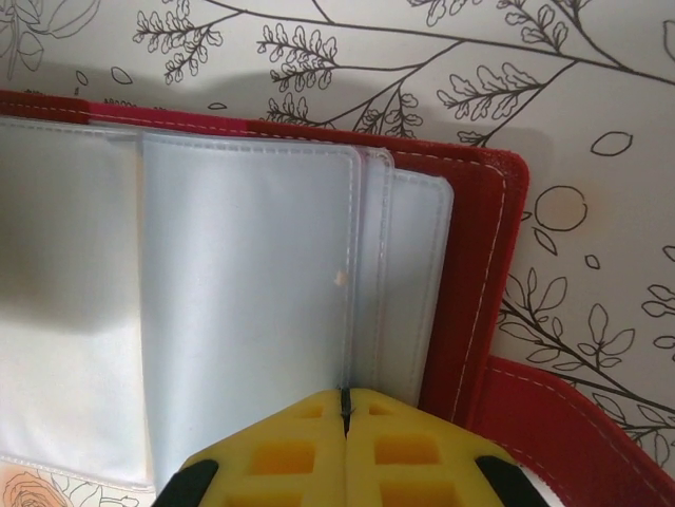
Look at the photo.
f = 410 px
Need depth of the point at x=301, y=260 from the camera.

It's about 84 millimeters away.

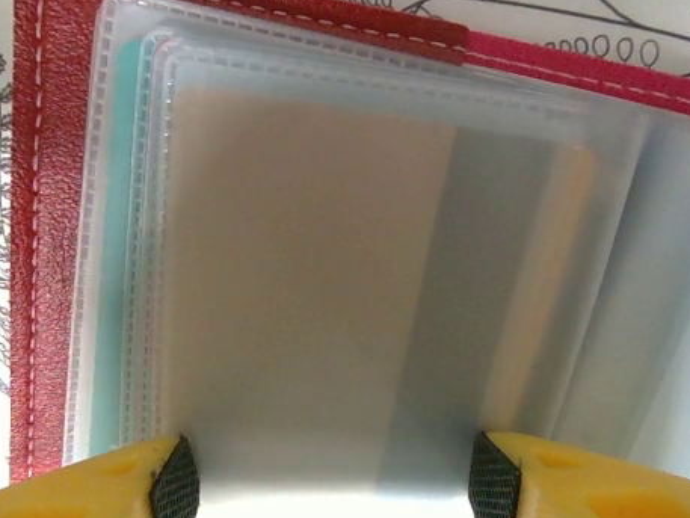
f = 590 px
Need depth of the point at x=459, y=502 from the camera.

It's about 98 millimeters away.

